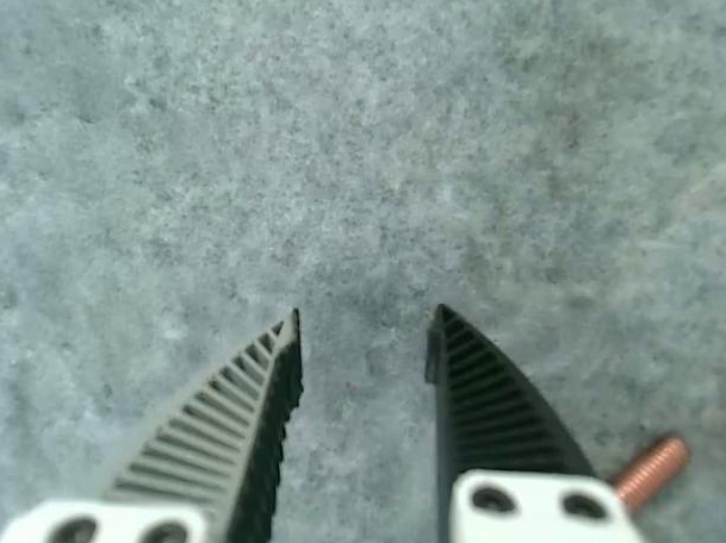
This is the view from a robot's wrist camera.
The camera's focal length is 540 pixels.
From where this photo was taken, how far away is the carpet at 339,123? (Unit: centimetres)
13.4 centimetres.

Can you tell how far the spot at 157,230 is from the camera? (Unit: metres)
0.134 metres.

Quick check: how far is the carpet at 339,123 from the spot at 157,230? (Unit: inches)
2.1 inches.

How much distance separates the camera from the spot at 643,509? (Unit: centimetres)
13.7 centimetres.

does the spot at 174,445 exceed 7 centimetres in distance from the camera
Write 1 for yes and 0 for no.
1

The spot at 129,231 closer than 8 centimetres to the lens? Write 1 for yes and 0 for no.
0

